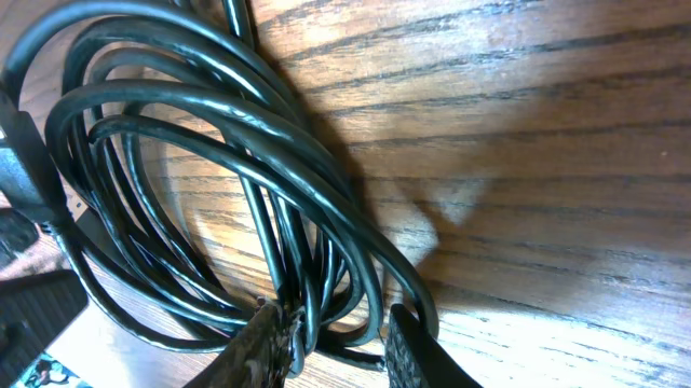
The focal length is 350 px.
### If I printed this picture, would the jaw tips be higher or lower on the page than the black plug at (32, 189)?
The jaw tips are lower in the picture.

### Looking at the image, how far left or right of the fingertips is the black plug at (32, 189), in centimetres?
9.0 centimetres left.

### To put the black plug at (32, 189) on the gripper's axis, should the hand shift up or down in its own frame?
It's up.

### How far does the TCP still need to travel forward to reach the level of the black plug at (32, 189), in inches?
That'd be 0.8 inches.

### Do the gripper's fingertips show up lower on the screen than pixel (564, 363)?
No.

